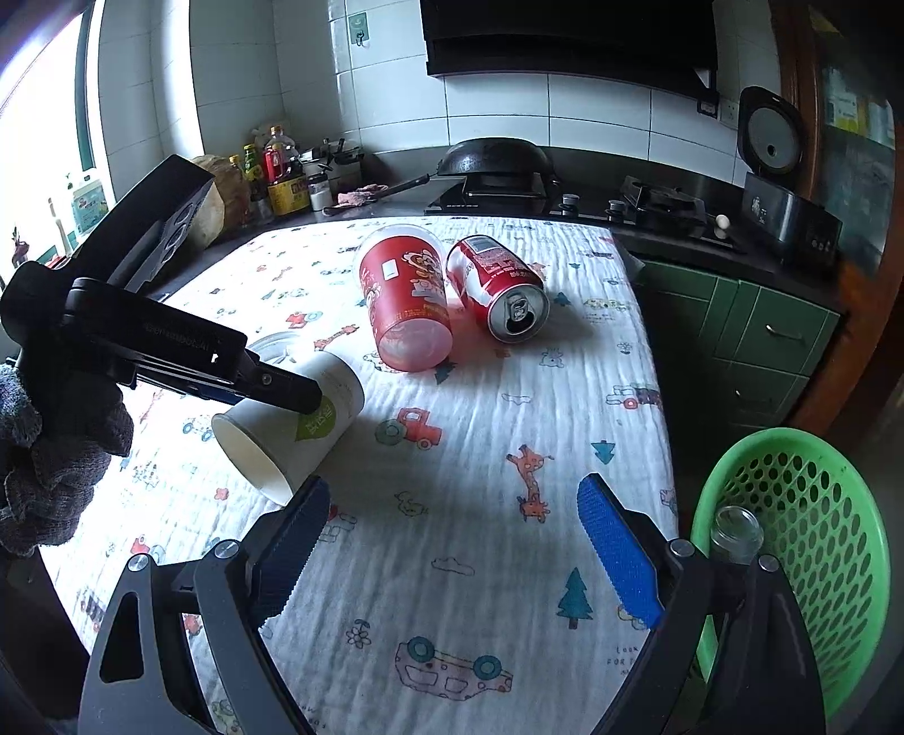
The direct distance between the red cola can @ (497, 286) and the red cup @ (400, 271) works out to 3.0 inches.
Out of the white cup @ (274, 445) and the red cola can @ (497, 286), closest to the camera is the white cup.
The red cup @ (400, 271) is approximately 2.4 inches in width.
From the lens, the red cup @ (400, 271) is about 10.2 inches away.
